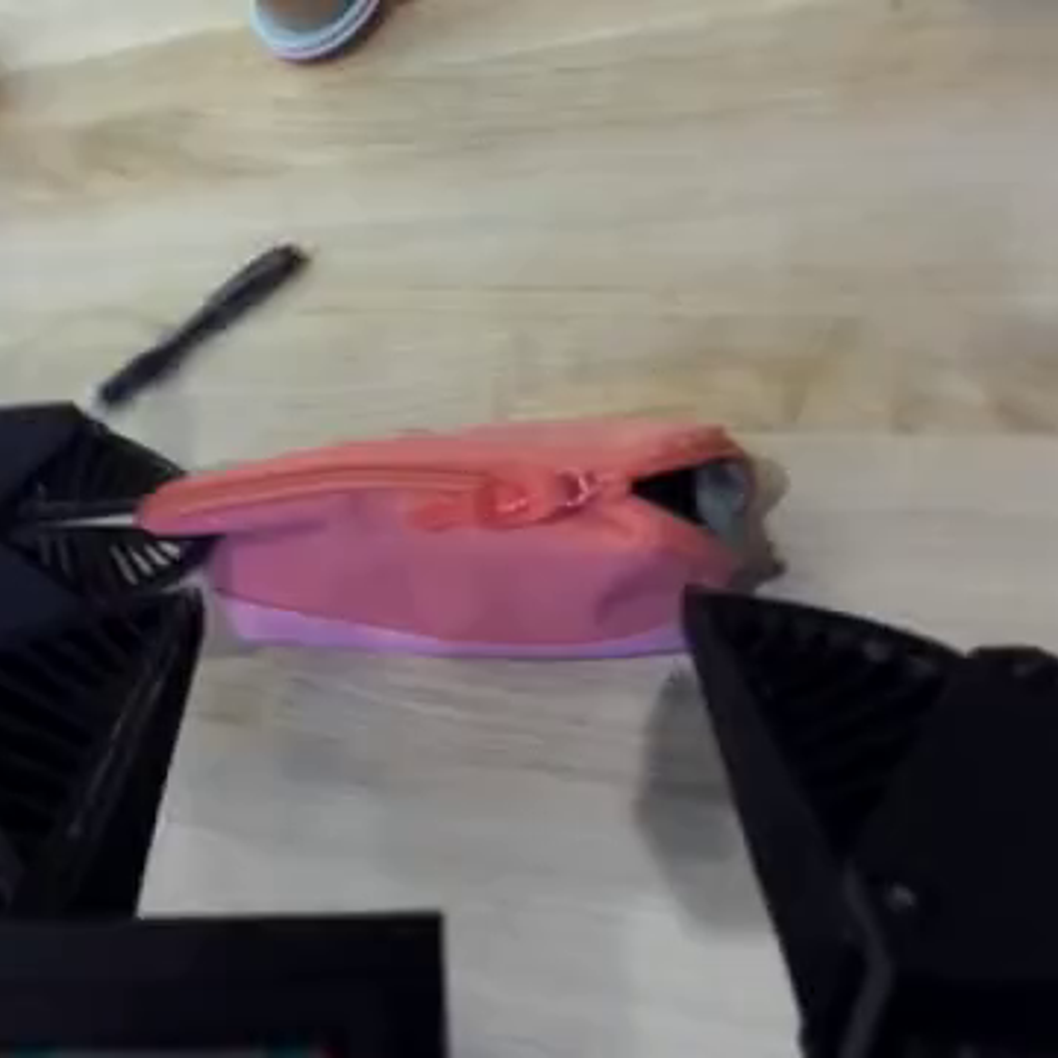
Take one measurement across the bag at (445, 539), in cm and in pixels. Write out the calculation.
True span ≈ 20.2 cm
Opposite edges: (221, 539), (765, 539)
Span in pixels = 765 - 221 = 544 px
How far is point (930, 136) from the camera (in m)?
0.40
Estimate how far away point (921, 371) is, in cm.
37.8
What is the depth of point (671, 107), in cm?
44.9
